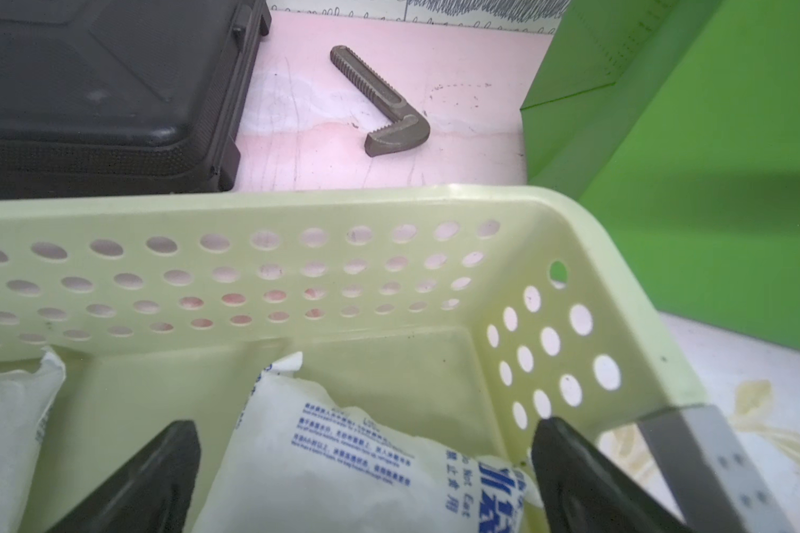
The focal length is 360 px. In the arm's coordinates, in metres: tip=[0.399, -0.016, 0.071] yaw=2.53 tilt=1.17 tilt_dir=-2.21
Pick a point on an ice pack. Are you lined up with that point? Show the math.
Ice pack: pixel (347, 479)
Spot straight below the gripper: (362, 455)
Offset right in the picture ~ -0.005 m
Offset up in the picture ~ -0.006 m
Picture right, in the arm's axes = (cos(yaw), sin(yaw)) = (cos(2.53), sin(2.53)) = (-0.819, 0.574)
Picture up, in the arm's axes = (-sin(yaw), cos(yaw)) = (-0.574, -0.819)
Move = offset right * picture right + offset up * picture up = -0.005 * (-0.819, 0.574) + (-0.006) * (-0.574, -0.819) = (0.008, 0.002) m
New position = tip + move = (0.399, -0.016) + (0.008, 0.002) = (0.407, -0.014) m
Length of the move = sqrt(0.008**2 + 0.002**2) = 0.008 m
Lined up (within 0.02 m)? 0.008 < 0.02, so yes
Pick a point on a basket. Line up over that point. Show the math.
Basket: pixel (249, 213)
Spot straight below the gripper: (362, 455)
Offset right in the picture ~ -0.036 m
Offset up in the picture ~ 0.050 m
Picture right, in the arm's axes = (cos(yaw), sin(yaw)) = (cos(2.53), sin(2.53)) = (-0.819, 0.574)
Picture up, in the arm's axes = (-sin(yaw), cos(yaw)) = (-0.574, -0.819)
Move = offset right * picture right + offset up * picture up = -0.036 * (-0.819, 0.574) + 0.050 * (-0.574, -0.819) = (0.001, -0.062) m
New position = tip + move = (0.399, -0.016) + (0.001, -0.062) = (0.400, -0.078) m
Length of the move = sqrt(0.001**2 + (-0.062)**2) = 0.062 m
Lined up before the move (within 0.02 m)? 0.062 >= 0.02, so no
